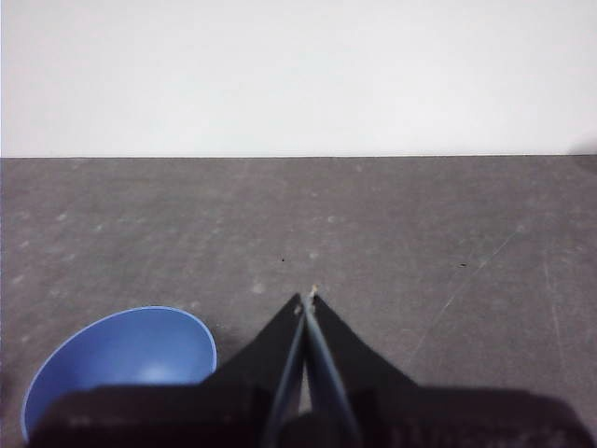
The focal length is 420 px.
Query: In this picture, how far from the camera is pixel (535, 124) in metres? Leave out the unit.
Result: 0.710
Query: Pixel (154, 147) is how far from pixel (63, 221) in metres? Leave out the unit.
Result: 0.226
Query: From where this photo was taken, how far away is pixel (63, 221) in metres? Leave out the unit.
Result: 0.650
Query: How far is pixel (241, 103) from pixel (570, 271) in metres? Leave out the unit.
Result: 0.556
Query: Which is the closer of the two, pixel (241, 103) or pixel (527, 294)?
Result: pixel (527, 294)
